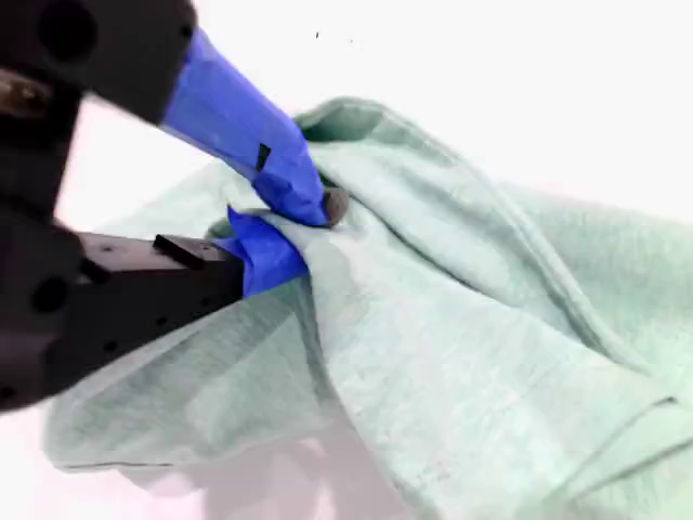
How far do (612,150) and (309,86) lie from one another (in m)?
0.138

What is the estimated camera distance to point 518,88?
0.178m

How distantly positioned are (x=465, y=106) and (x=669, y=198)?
0.081 metres

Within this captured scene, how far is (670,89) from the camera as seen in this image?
6.07 inches

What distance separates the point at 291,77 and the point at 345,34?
0.111ft

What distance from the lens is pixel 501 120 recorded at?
0.177 metres

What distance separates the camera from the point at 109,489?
0.214m

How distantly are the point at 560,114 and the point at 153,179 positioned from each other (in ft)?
0.671

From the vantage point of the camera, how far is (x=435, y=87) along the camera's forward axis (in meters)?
0.193

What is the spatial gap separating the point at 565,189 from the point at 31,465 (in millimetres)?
285

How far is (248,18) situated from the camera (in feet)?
0.835

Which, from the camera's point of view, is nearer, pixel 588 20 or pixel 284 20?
pixel 588 20

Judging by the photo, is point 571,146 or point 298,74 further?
point 298,74

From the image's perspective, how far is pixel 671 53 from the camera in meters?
0.157

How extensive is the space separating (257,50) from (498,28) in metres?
0.125

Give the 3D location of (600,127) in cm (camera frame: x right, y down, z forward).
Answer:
(7.8, -4.6, 16.1)

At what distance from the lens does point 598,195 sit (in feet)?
0.507

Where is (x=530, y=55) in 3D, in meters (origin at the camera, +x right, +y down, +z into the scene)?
(0.060, -0.081, 0.179)

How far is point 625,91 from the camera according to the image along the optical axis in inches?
6.31

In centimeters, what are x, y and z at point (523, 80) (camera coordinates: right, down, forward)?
(5.7, -7.0, 17.7)

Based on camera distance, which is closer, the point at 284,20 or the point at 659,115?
the point at 659,115
